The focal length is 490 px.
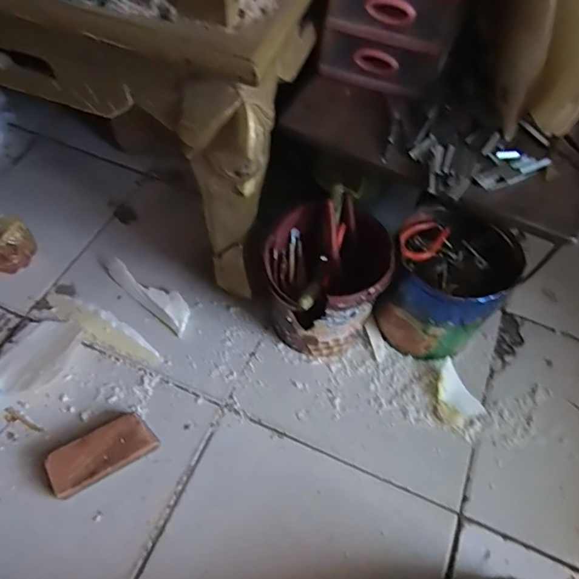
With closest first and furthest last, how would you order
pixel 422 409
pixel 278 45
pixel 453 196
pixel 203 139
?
1. pixel 278 45
2. pixel 203 139
3. pixel 453 196
4. pixel 422 409

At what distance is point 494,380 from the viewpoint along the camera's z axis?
64.1cm

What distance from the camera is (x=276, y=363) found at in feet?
2.08

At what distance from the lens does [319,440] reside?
586 millimetres

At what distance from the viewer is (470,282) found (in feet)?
1.93

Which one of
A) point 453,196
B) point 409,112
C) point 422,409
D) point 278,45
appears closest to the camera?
point 278,45

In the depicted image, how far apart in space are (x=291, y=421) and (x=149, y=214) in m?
0.38

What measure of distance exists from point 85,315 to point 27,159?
1.097 ft

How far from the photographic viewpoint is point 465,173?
1.630 feet

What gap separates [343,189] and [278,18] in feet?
0.70

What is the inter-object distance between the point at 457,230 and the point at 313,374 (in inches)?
10.25

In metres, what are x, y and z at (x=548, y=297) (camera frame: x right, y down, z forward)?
(0.387, 0.012, 0.725)

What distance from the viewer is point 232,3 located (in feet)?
1.20

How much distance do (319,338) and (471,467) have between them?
0.775 ft

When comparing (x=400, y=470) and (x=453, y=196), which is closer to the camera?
(x=453, y=196)

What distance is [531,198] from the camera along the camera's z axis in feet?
1.62

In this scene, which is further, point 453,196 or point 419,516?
point 419,516

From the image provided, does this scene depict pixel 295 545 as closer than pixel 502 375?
Yes

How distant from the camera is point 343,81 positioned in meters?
0.57

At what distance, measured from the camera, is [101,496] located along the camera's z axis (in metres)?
0.53

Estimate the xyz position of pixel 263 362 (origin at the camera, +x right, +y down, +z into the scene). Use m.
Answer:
(-0.034, 0.095, 0.634)

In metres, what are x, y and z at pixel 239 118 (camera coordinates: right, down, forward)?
(-0.043, -0.145, 0.412)

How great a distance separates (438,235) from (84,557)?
54.1 cm
